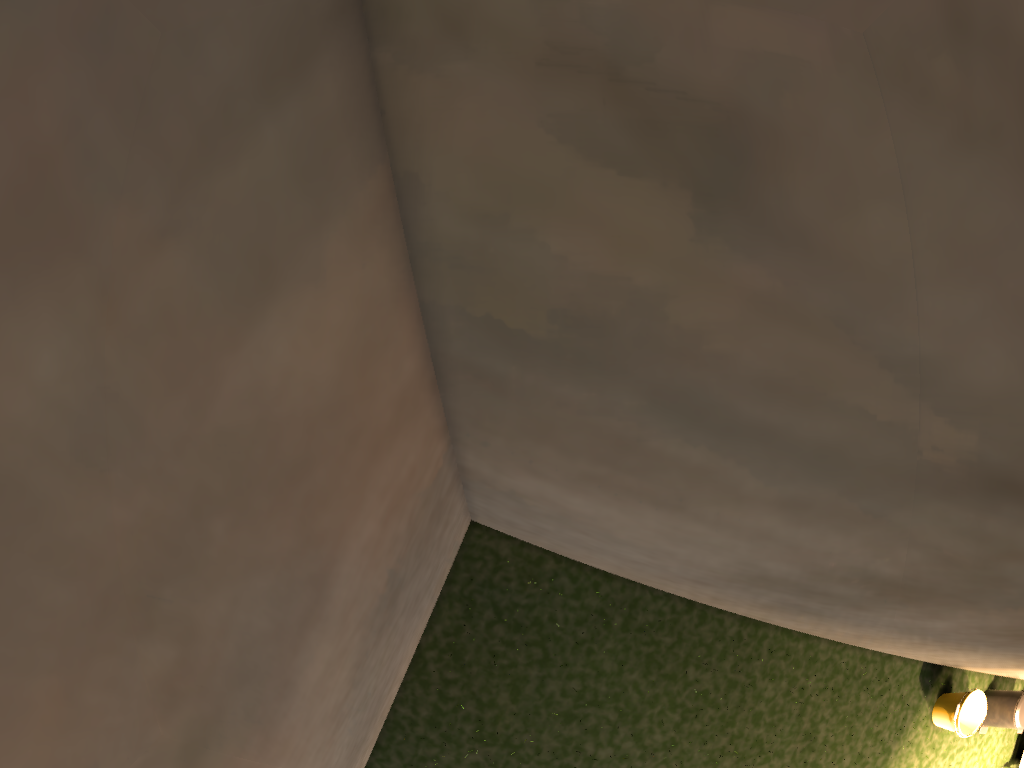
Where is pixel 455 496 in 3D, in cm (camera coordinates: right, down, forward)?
(-16.7, 33.2, 150.0)

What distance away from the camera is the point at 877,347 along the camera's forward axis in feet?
1.116

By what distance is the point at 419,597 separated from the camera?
1.545 meters

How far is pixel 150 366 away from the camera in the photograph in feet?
0.711

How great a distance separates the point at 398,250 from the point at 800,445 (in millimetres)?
483

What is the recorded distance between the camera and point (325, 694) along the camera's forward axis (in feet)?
2.544

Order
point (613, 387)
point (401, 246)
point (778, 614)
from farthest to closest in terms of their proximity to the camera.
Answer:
point (778, 614) > point (613, 387) > point (401, 246)

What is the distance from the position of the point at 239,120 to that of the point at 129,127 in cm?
6.9

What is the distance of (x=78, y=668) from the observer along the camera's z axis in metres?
0.193

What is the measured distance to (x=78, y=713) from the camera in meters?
0.191

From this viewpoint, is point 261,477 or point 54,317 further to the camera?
point 261,477

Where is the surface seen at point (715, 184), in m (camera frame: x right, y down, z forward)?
(0.125, -0.123, 0.287)

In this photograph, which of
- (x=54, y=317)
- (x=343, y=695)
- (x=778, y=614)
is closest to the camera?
(x=54, y=317)

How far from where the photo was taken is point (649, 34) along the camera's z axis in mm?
216

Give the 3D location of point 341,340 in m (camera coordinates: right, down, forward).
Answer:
(-0.146, -0.037, 0.429)

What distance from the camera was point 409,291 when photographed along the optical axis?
543 mm

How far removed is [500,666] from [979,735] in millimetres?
3204

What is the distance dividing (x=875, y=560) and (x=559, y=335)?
79.1 centimetres

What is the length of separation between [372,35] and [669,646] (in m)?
2.457

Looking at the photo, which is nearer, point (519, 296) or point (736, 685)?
point (519, 296)

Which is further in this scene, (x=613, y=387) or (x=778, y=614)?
(x=778, y=614)

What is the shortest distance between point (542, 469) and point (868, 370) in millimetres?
726

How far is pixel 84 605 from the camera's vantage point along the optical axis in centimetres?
19.7
